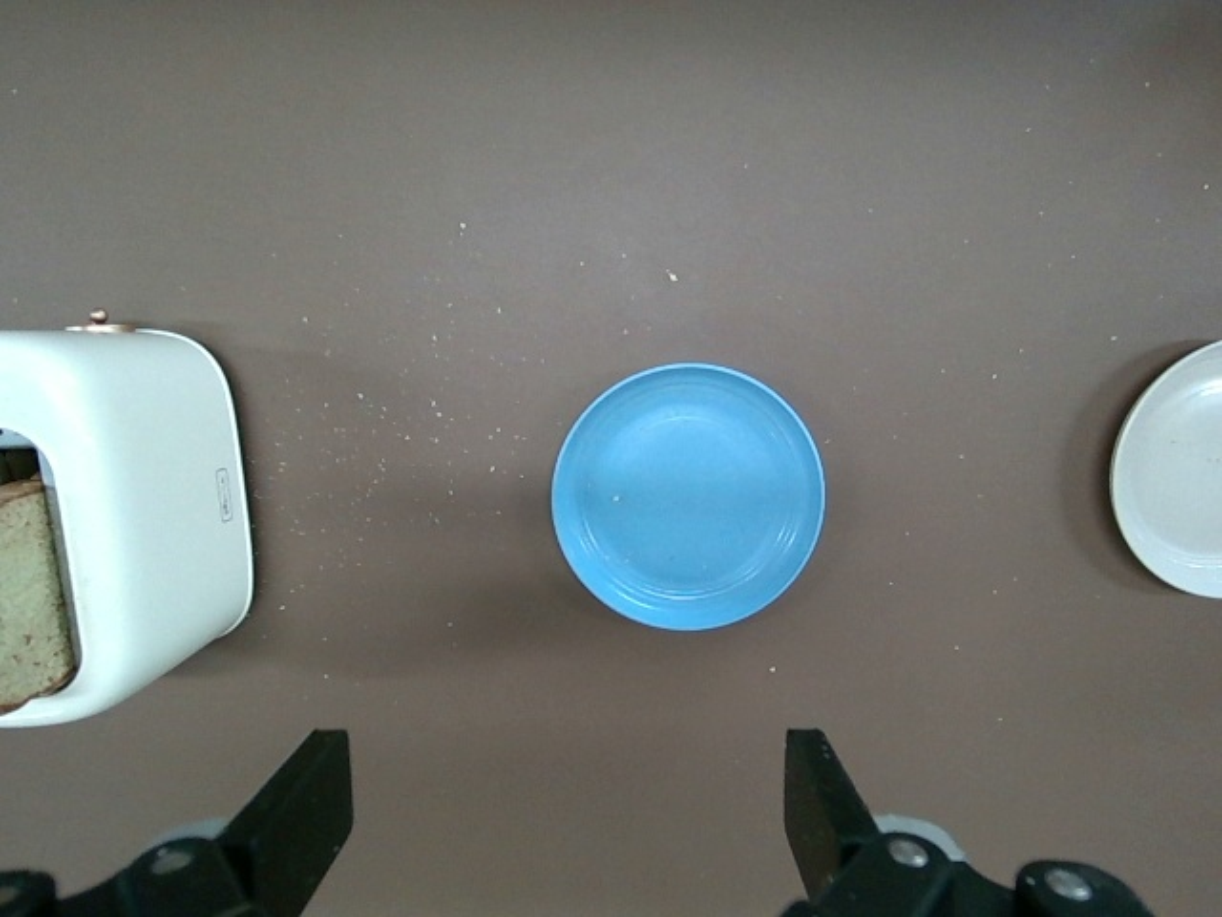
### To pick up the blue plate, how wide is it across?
198 millimeters

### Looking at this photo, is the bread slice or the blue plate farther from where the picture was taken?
the blue plate

